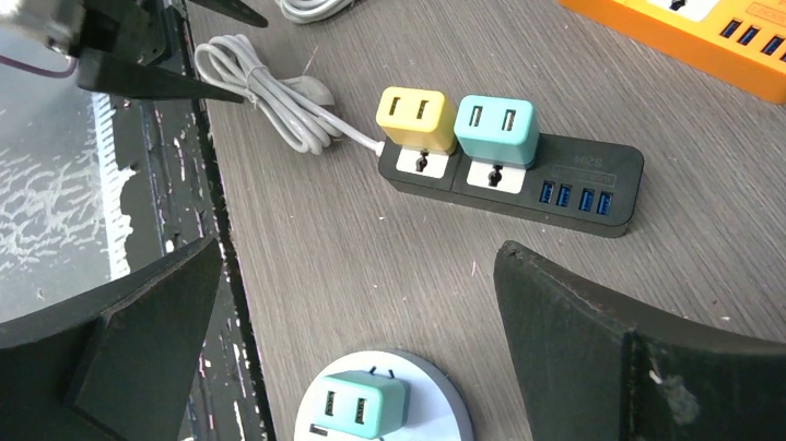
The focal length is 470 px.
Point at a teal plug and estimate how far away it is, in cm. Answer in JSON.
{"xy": [495, 121], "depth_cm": 25.3}
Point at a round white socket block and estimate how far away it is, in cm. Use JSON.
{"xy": [437, 427], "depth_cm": 26.5}
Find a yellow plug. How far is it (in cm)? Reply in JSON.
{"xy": [414, 117], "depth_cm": 27.5}
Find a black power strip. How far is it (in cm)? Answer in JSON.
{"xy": [575, 192], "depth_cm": 27.0}
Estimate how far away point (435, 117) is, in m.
0.269
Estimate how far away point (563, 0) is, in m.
0.330
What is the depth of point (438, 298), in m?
0.315
